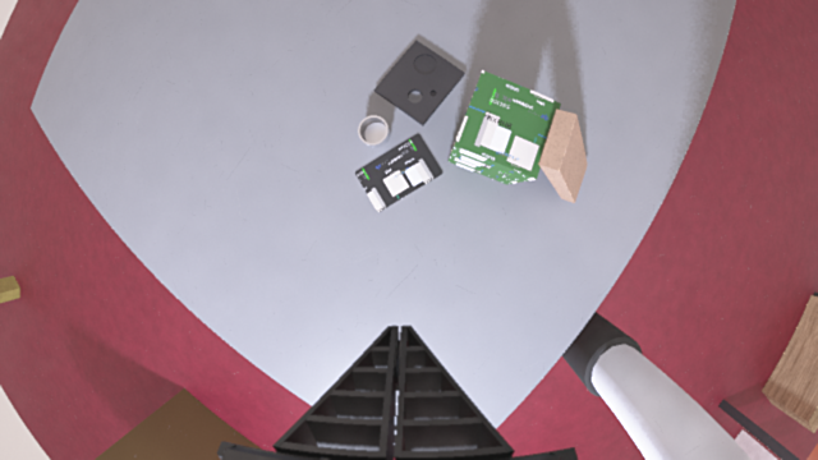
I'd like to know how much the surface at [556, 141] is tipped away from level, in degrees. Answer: 31°
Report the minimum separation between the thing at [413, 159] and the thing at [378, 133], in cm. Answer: 0.8 cm
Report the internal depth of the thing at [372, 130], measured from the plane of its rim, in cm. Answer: 2.3 cm
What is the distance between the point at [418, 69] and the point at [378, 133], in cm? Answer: 8.8 cm
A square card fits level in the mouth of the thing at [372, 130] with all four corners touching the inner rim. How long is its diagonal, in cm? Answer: 2.8 cm
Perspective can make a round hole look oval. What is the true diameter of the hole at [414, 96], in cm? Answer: 1.7 cm
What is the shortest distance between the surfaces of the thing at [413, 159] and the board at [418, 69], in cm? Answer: 0.9 cm
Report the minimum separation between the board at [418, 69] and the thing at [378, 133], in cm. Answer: 2.3 cm
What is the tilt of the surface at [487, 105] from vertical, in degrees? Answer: 90°
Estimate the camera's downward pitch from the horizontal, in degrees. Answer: 83°
